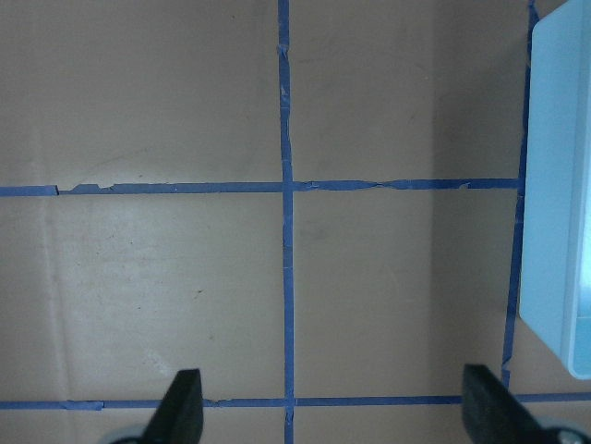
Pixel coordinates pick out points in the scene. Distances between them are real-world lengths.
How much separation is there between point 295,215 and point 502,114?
0.748ft

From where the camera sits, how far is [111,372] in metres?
0.471

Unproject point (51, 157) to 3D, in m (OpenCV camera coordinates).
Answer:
(-0.246, -0.064, 0.429)

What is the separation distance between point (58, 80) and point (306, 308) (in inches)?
13.18

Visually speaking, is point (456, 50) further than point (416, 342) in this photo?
No

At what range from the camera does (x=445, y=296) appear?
45.5cm

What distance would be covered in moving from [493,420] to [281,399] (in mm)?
389

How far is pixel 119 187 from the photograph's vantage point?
17.10 inches

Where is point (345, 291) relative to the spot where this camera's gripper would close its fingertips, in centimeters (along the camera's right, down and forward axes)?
(3.9, 1.6, 29.4)

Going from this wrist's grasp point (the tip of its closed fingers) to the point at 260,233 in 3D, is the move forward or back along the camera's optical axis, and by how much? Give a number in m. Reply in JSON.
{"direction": "forward", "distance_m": 0.283}

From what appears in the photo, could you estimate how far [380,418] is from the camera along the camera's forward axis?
0.482m

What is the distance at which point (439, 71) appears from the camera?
414mm

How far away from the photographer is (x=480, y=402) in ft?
0.425

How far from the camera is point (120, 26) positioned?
0.406 m

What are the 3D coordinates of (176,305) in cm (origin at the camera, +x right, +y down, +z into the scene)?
(-12.8, 8.9, 45.7)

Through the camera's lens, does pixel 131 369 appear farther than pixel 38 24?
Yes

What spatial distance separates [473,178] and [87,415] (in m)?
0.492

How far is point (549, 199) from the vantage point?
0.388 m

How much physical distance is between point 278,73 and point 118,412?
0.405 meters

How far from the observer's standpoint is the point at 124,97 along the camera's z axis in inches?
16.46

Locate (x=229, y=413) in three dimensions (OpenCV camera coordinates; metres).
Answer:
(-0.076, 0.213, 0.481)

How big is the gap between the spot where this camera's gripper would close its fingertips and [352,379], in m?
0.336

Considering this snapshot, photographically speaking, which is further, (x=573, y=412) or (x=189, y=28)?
(x=573, y=412)

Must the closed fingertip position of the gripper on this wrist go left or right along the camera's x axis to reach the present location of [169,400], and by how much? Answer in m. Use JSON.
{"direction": "left", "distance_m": 0.049}

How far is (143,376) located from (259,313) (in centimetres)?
14.9
